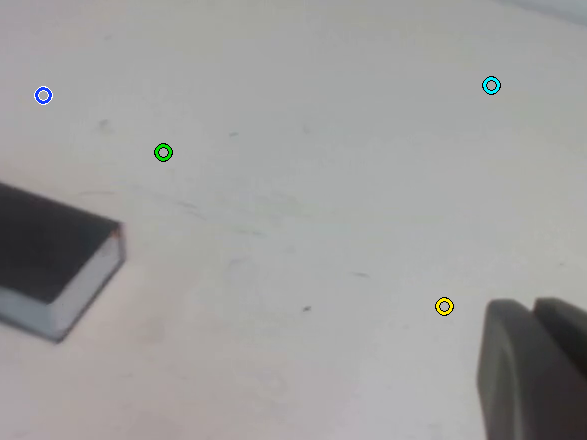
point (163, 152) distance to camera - 497 mm
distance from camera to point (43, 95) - 535 mm
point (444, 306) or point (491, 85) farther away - point (491, 85)
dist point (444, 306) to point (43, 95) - 378 mm
